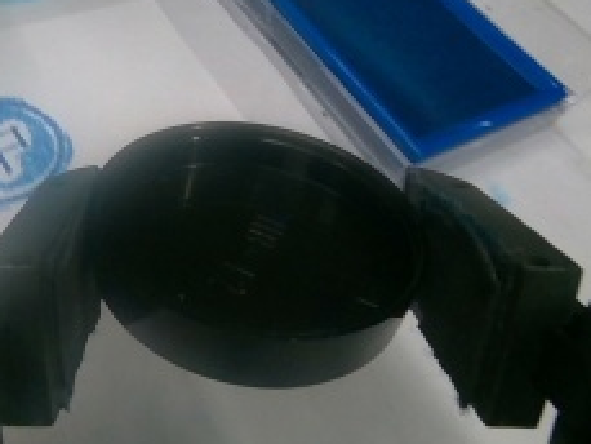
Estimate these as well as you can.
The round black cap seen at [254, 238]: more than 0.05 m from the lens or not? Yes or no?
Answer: Yes
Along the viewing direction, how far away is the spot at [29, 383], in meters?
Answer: 0.063 m
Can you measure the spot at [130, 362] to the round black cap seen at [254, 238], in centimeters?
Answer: 6.9 cm
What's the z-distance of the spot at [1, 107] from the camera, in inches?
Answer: 6.5 in
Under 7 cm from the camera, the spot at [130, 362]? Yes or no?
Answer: No
